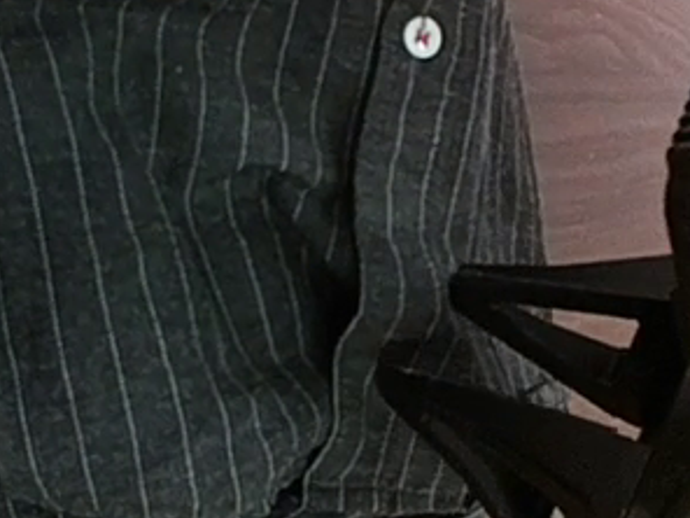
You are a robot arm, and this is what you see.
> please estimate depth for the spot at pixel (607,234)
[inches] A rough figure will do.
approximately 16 in
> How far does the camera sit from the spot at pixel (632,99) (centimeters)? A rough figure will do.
approximately 44 cm
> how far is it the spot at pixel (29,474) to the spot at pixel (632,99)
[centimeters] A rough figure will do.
approximately 39 cm
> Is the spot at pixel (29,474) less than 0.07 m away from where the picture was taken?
nope
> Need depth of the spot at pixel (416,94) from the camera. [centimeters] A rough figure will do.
approximately 22 cm
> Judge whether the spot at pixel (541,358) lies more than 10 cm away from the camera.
yep
